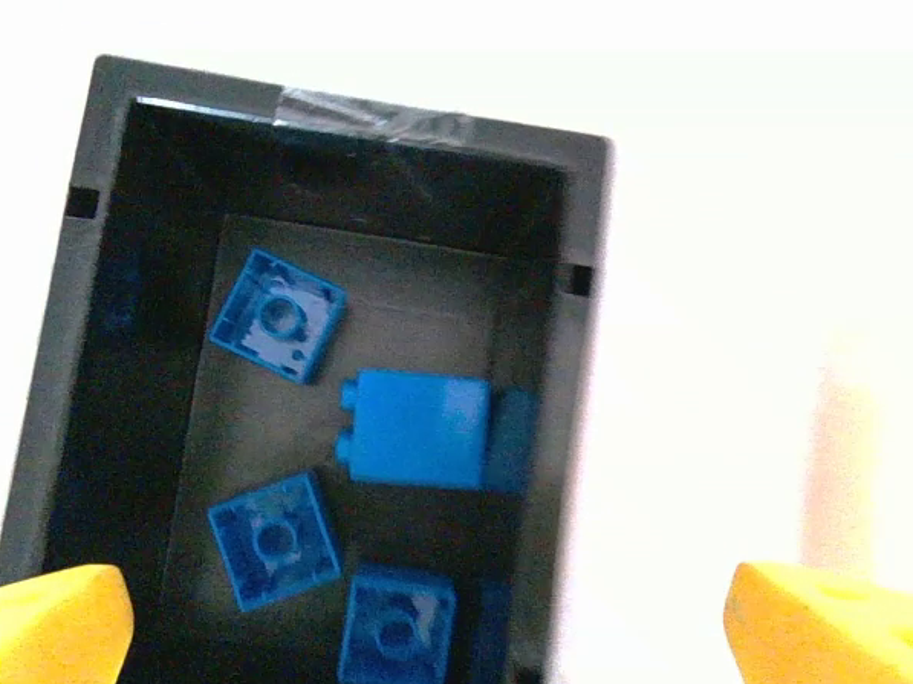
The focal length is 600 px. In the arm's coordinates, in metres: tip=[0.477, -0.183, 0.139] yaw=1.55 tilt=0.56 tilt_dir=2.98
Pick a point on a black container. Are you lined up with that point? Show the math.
Black container: at (55, 384)
Spot straight below the gripper: (395, 507)
Error right in the picture ≈ -0.076 m
Error up in the picture ≈ 0.036 m
Picture right, in the arm's axes = (cos(yaw), sin(yaw)) = (cos(1.55), sin(1.55)) = (0.021, 1.000)
Picture up, in the arm's axes = (-sin(yaw), cos(yaw)) = (-1.000, 0.021)
Move = error right · picture right + error up · picture up = -0.076 · (0.021, 1.000) + 0.036 · (-1.000, 0.021) = (-0.038, -0.075) m
Target = tip + move = (0.477, -0.183) + (-0.038, -0.075) = (0.439, -0.258) m
Length of the move = √((-0.038)² + (-0.075)²) = 0.084 m
Lined up (within 0.02 m)? 0.084 ≥ 0.02, so no
